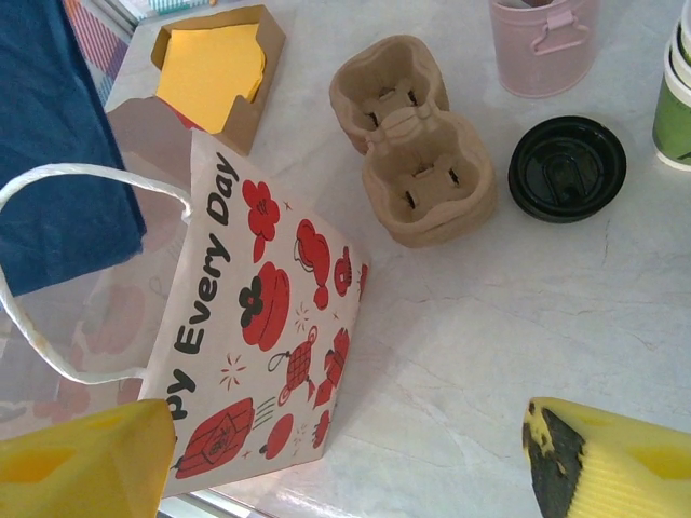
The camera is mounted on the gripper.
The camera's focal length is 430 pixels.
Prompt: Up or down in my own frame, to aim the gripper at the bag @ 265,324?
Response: It's down in the gripper's frame.

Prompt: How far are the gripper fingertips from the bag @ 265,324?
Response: It's 188mm.

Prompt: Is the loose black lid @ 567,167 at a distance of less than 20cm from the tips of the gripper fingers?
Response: No

